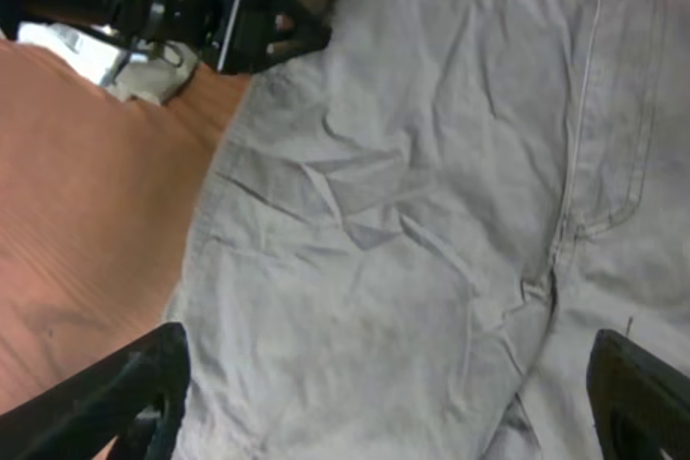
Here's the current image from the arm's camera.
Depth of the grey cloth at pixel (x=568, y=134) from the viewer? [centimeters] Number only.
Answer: 33.2
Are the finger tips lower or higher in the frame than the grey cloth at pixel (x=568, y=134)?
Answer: lower
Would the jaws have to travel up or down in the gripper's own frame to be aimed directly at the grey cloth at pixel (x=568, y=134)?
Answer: down
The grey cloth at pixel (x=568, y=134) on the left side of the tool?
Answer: no
